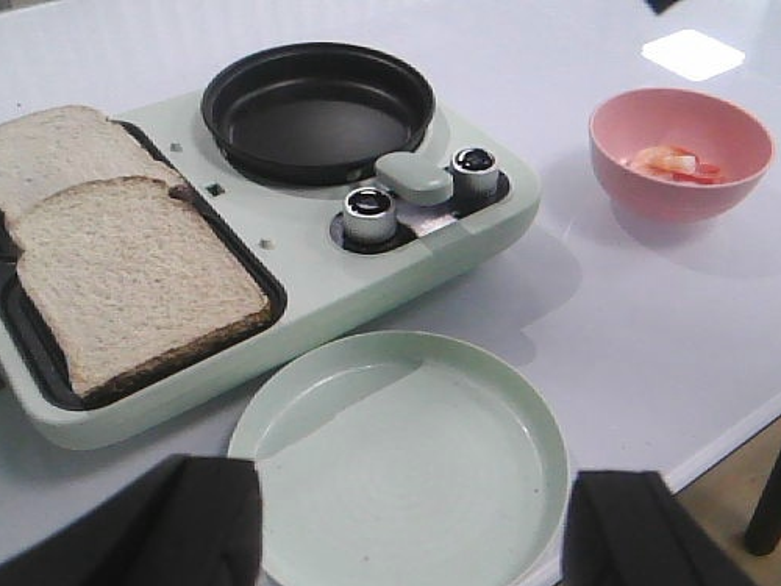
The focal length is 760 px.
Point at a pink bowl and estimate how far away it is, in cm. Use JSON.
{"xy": [644, 117], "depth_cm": 61.7}
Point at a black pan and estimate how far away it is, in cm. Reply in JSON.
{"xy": [297, 113], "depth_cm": 58.4}
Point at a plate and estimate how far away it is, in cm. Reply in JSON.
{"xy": [405, 449], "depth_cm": 43.7}
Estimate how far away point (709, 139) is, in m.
0.610
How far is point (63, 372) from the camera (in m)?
0.401
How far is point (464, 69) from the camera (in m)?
0.750
